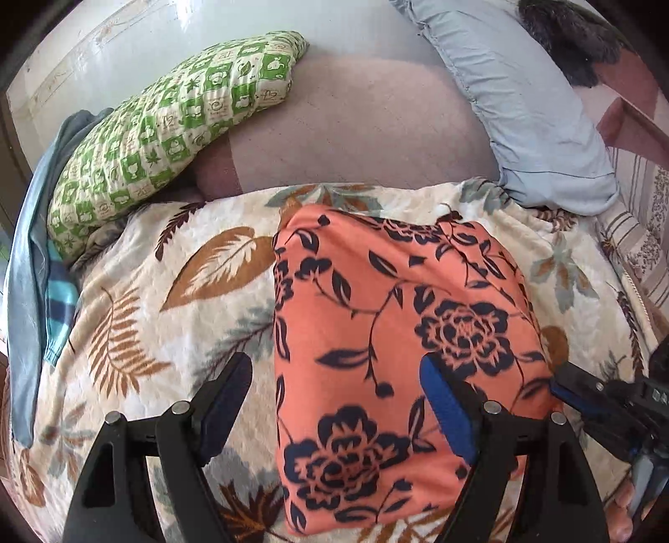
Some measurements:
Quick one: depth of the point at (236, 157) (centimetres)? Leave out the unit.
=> 35.3
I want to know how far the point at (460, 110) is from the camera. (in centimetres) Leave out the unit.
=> 32.2
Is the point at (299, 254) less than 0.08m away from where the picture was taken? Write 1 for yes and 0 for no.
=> 0
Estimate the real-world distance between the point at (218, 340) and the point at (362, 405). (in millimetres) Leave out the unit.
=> 167
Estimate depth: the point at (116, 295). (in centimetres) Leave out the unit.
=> 27.3
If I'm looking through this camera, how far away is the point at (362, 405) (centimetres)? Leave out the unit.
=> 14.2
